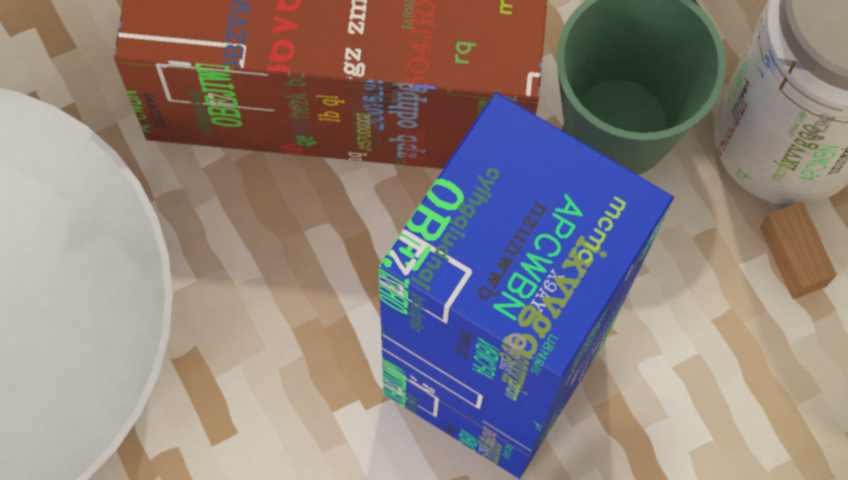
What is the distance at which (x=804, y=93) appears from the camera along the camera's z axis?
655 millimetres

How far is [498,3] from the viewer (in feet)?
2.270

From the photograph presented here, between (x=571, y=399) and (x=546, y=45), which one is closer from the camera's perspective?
(x=571, y=399)

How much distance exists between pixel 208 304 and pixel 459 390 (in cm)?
15.2

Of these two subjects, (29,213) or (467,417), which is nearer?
(467,417)

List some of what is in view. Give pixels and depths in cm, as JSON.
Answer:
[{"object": "block", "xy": [797, 250], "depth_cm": 74.2}, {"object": "cup", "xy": [637, 76], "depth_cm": 77.4}]

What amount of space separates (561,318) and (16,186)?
0.303 metres

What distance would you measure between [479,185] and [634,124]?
22.8cm

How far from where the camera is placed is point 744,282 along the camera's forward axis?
2.484 feet

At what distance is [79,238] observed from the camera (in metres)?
0.746

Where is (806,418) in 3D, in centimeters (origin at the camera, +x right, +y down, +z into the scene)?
(16.3, 7.6, 74.0)

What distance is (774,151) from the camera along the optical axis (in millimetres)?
713

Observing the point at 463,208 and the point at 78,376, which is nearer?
the point at 463,208

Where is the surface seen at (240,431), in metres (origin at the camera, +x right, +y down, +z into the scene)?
(-0.078, 0.081, 0.734)

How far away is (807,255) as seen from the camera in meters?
0.741

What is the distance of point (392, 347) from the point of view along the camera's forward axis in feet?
2.124

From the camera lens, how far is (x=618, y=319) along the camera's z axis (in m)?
0.751

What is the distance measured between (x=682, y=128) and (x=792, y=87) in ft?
0.178
